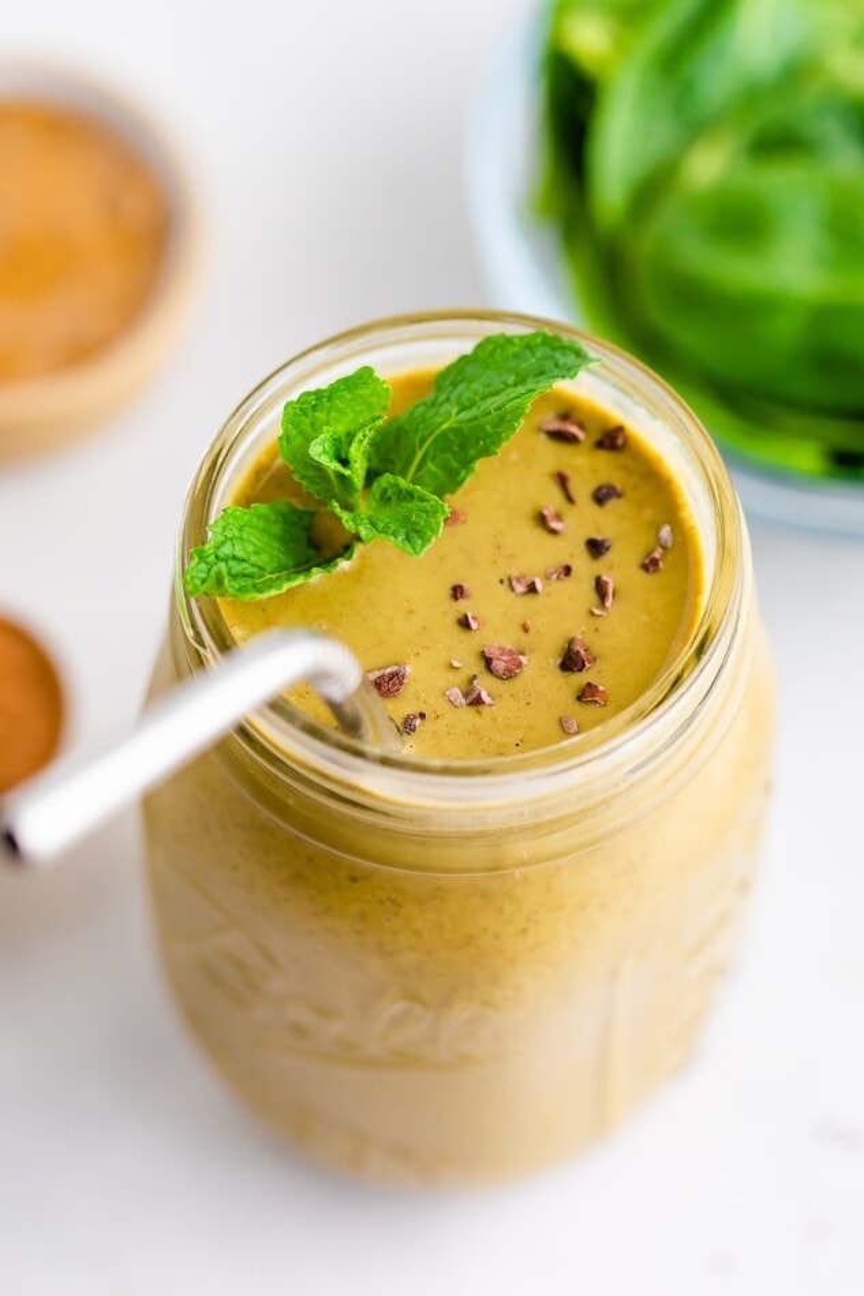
At full length, the mint leaf seen at (472, 408) measures close to 3.0 centimeters.
A grasp on the mason jar seen at (466, 866) requires a jaw opening of about 7.8 centimeters.
The physical width of the glass jar rim seen at (531, 766) comes out to 7.1 centimeters.
The mint sprig seen at (378, 463) has a depth from the camera of 36.2 centimeters.
The actual length of the mint sprig seen at (378, 463) is close to 5.9 centimeters.
